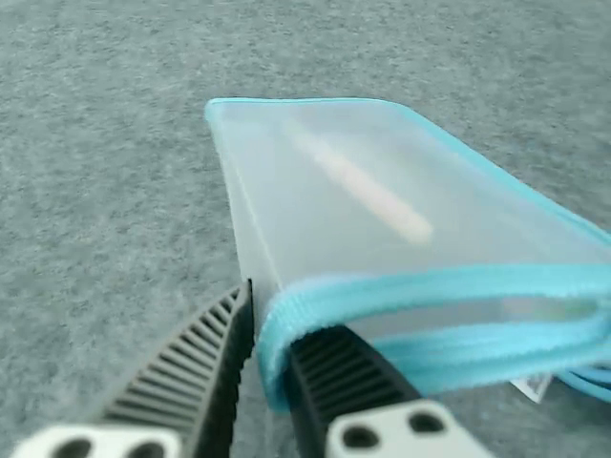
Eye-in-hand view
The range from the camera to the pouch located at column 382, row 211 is 20.1 cm.
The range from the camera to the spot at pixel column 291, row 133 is 24.1 cm.
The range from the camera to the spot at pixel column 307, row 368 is 9.5 cm.
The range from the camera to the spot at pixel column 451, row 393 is 18.9 cm.
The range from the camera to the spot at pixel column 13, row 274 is 21.0 cm.
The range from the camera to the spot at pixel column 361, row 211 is 19.8 cm.
